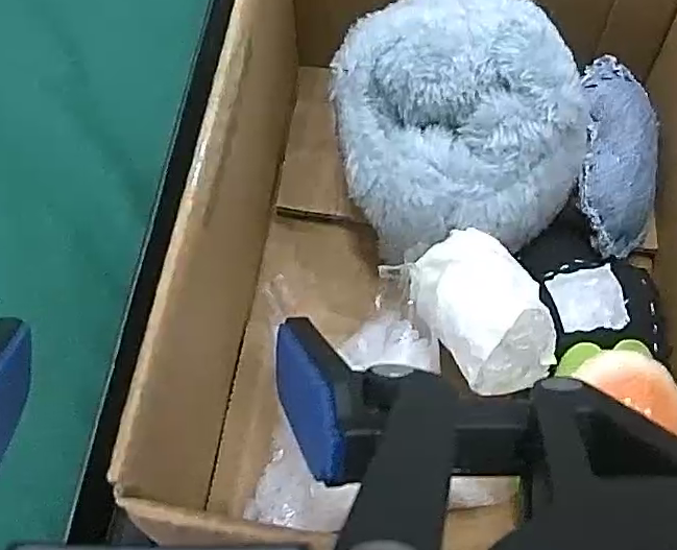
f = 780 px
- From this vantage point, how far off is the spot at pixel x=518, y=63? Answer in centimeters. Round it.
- Roughly 21 cm
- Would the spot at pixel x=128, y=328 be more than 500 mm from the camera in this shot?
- No
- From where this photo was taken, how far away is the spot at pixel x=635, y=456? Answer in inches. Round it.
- Roughly 4 in
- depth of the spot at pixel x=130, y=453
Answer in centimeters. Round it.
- Roughly 14 cm
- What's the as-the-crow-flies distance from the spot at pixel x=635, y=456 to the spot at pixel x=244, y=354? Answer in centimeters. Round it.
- Roughly 17 cm
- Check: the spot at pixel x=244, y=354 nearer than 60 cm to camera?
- Yes
